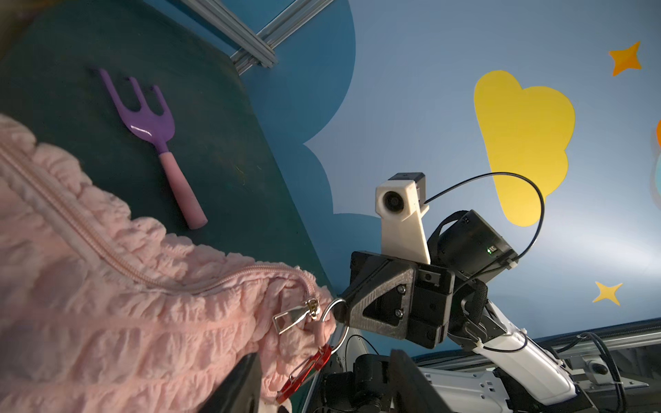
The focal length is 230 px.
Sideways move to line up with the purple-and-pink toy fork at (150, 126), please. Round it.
Left by 9 inches

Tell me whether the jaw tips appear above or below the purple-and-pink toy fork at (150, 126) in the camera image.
Below

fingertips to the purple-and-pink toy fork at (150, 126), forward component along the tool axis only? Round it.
10 inches

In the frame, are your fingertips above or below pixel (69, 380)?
Above

